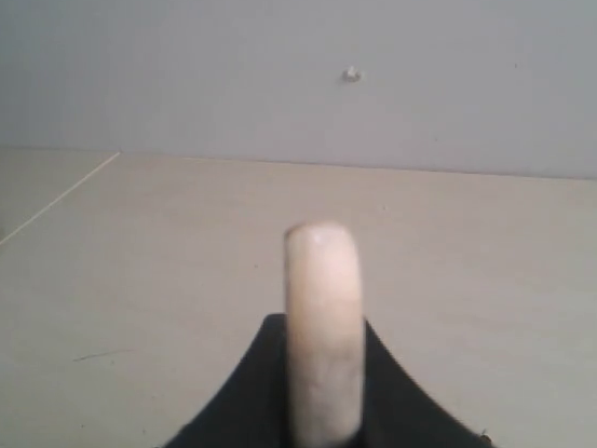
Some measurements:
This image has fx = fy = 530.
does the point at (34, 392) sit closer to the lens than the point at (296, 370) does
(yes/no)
no
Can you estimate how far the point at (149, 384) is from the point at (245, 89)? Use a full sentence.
From the point at (245, 89) to the point at (149, 384) it is 38.7 centimeters.
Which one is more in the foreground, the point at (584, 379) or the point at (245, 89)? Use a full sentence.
In the depth comparison of the point at (584, 379) and the point at (245, 89), the closer one is the point at (584, 379).
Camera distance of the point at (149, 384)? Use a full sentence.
The range from the camera to the point at (149, 384) is 49.3 centimeters.
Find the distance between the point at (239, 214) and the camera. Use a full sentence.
The scene depth at the point at (239, 214) is 67.7 centimeters.
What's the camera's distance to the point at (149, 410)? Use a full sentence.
The camera sees the point at (149, 410) at a depth of 46.9 centimeters.
